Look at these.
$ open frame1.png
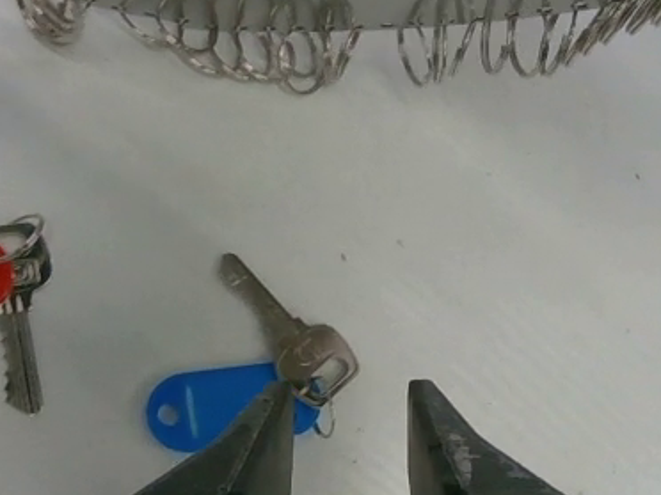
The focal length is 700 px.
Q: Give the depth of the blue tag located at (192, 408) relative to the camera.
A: 18.6 cm
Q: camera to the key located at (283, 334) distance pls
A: 20.2 cm
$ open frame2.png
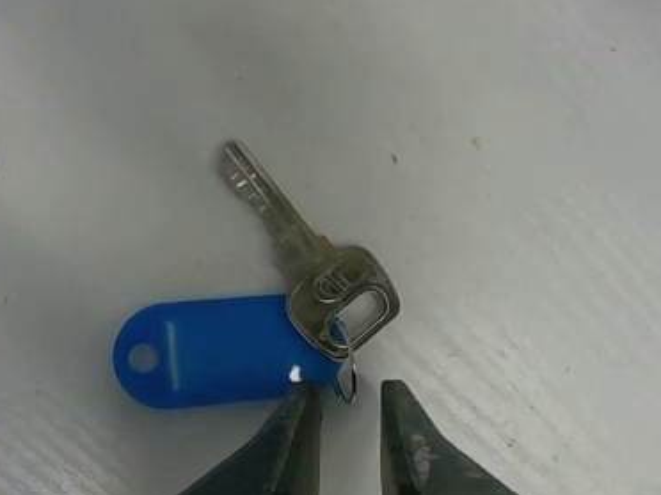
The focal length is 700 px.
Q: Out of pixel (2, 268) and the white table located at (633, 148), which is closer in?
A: pixel (2, 268)
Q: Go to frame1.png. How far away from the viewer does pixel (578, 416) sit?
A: 22.1 cm
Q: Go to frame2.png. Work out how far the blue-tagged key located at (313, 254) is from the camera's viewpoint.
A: 15.2 cm
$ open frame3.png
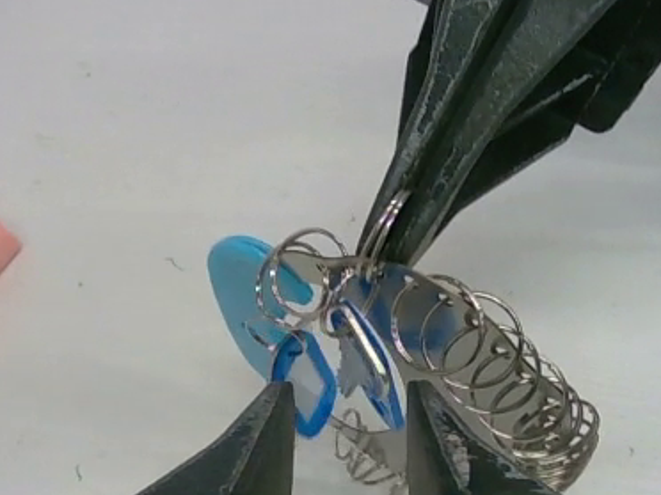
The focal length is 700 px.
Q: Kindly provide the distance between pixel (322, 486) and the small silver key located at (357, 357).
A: 17.4 cm
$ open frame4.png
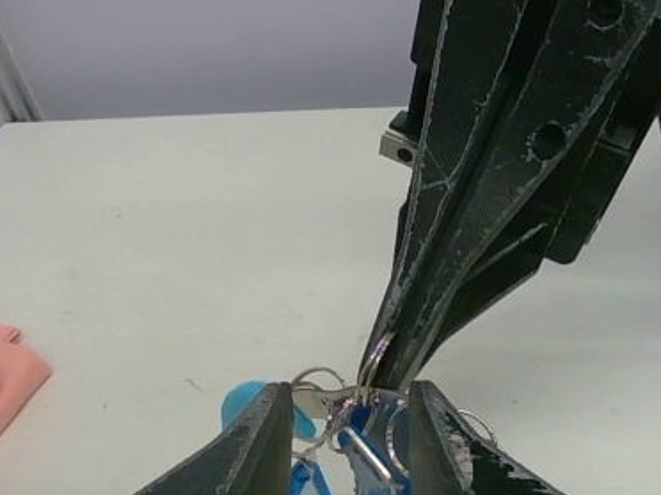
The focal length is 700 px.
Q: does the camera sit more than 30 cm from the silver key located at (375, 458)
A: no
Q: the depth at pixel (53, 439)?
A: 42.3 cm
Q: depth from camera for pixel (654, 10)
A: 15.5 cm
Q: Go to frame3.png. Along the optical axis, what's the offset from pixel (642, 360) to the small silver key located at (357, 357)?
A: -17.3 cm
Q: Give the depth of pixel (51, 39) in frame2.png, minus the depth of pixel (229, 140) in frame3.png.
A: -34.4 cm
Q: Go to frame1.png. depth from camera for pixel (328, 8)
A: 19.0 cm
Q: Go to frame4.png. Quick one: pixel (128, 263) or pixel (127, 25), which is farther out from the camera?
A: pixel (127, 25)
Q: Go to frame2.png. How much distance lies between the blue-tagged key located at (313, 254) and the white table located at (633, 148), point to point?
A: 8.7 cm
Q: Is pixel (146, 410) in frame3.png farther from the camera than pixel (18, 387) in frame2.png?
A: yes
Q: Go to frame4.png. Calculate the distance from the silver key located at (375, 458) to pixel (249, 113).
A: 59.2 cm
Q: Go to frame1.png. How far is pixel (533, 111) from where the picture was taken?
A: 26.3 cm
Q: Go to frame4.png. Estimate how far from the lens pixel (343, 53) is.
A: 74.2 cm
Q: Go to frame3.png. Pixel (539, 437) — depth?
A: 16.4 cm
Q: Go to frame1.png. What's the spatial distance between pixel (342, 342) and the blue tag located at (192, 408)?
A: 4.8 cm
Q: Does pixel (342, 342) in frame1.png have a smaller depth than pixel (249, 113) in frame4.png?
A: yes
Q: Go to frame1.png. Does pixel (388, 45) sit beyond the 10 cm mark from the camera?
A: yes
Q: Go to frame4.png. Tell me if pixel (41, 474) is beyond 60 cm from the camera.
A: no
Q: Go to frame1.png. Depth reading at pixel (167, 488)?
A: 8.8 cm
